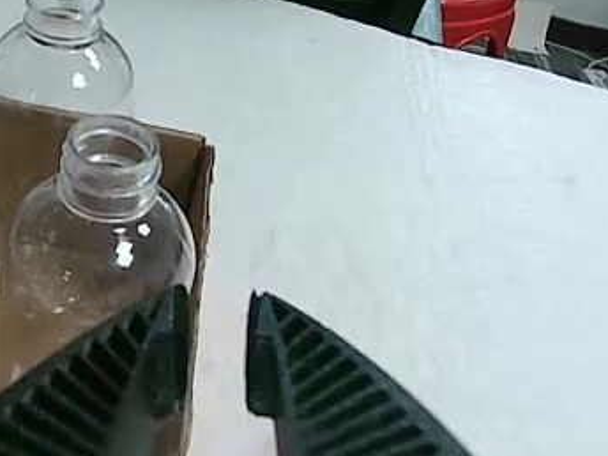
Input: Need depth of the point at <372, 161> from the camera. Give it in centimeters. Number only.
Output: 36.1
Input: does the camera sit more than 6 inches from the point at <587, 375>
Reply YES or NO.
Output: YES.
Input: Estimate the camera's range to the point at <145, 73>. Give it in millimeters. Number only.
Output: 368
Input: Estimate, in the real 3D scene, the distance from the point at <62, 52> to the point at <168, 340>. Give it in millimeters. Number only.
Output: 103
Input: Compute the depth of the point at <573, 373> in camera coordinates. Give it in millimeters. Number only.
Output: 298
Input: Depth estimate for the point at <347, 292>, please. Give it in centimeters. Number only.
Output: 29.6
